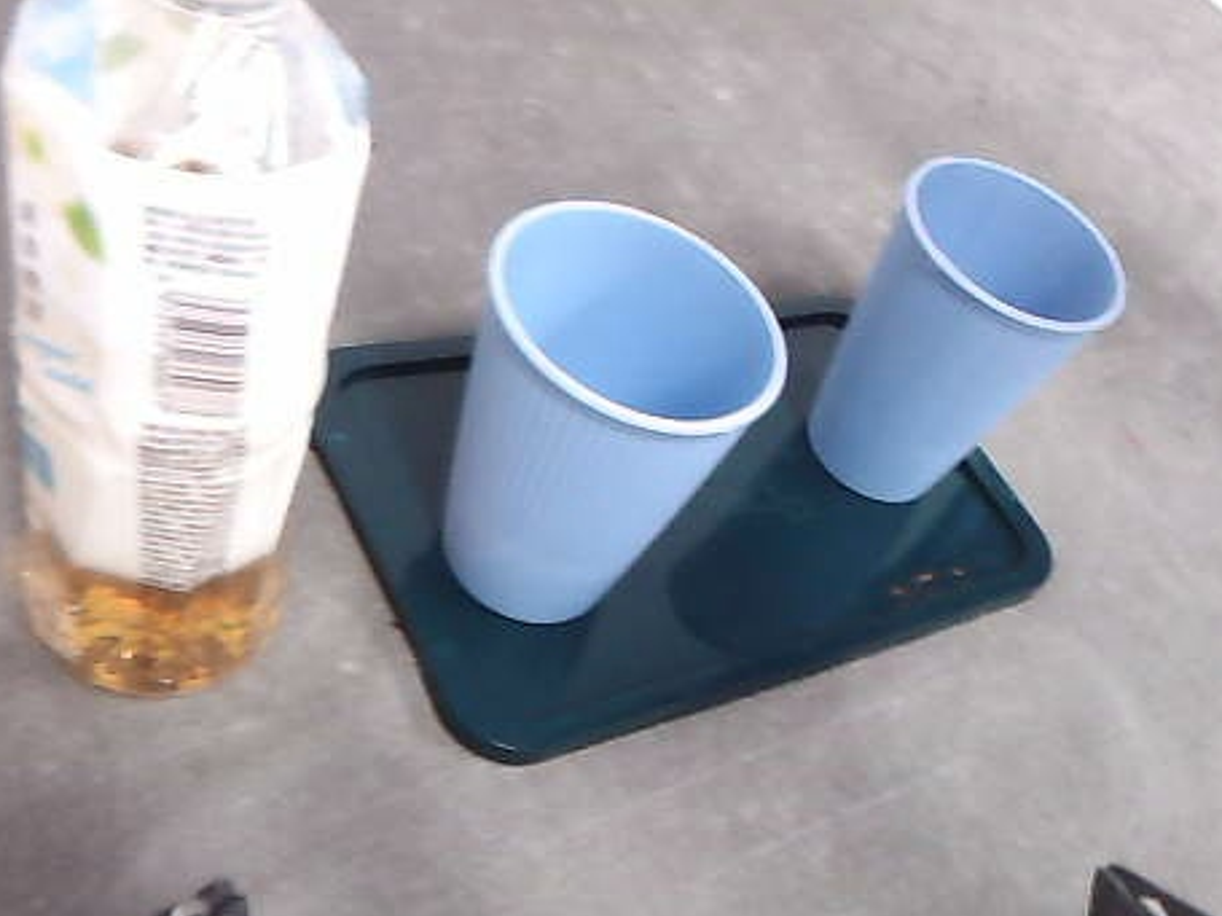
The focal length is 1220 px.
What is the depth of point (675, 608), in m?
0.414
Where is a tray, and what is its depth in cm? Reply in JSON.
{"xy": [780, 576], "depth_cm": 44.1}
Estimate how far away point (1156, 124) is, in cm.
78.2
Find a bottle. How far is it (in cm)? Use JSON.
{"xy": [183, 106], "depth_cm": 20.7}
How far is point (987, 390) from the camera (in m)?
0.425
